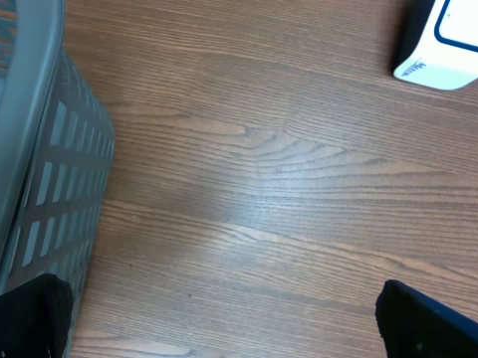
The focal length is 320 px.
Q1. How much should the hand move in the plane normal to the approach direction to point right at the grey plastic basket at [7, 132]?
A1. 0.076 metres left and 0.037 metres up.

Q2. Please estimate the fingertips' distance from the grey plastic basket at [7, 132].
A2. Around 0.094 metres.

